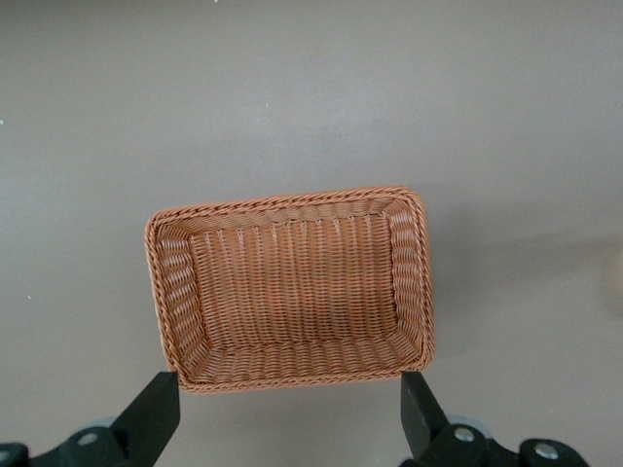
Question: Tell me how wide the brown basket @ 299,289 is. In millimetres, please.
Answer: around 237 mm

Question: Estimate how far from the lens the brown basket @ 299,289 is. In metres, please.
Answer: around 0.52 m

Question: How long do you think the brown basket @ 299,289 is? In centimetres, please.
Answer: around 34 cm

